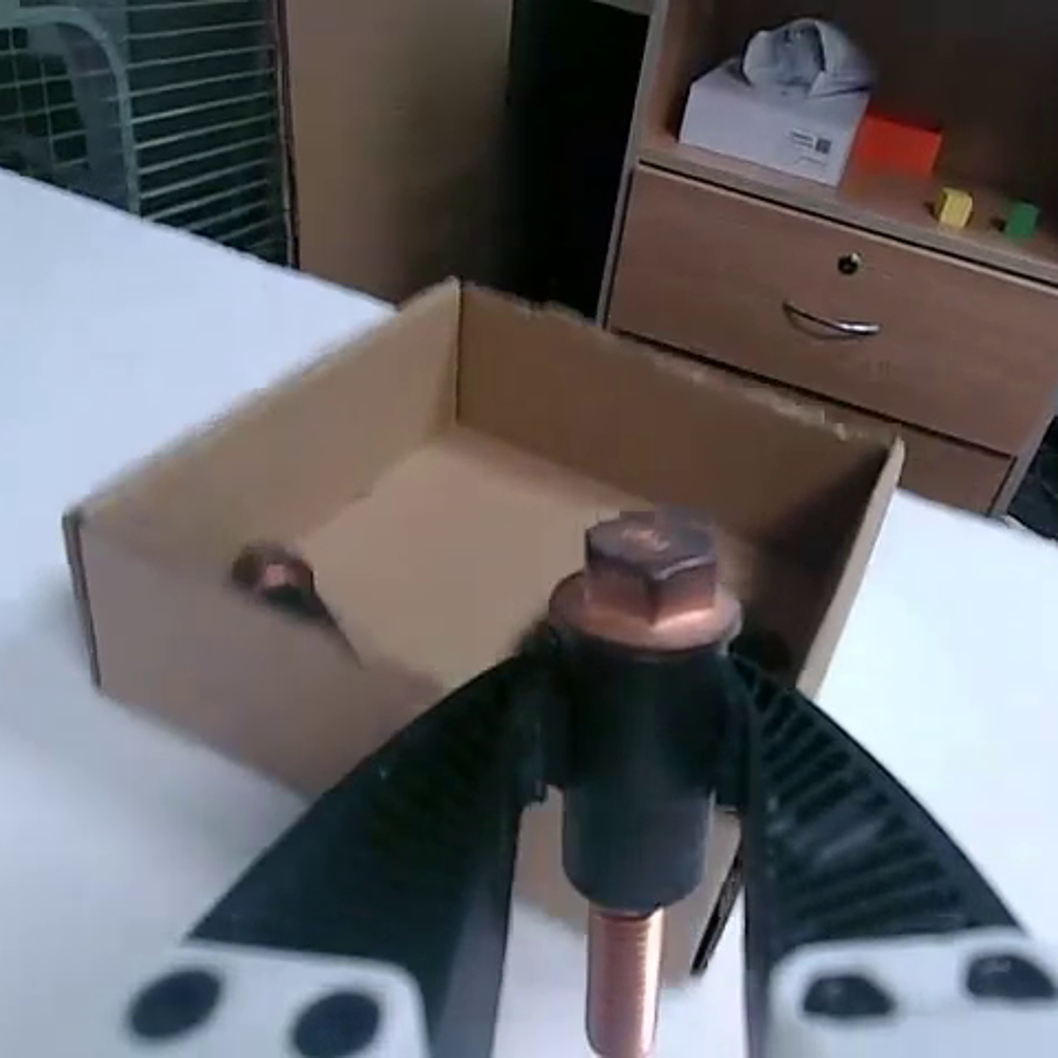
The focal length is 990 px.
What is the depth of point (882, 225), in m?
1.038
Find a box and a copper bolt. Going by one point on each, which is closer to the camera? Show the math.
Box: pixel (437, 463), depth: about 33.3 cm
Copper bolt: pixel (622, 946), depth: about 13.9 cm
Depths: 13.9 < 33.3
Closer: copper bolt
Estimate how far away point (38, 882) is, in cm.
18.2
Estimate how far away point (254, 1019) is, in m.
0.072
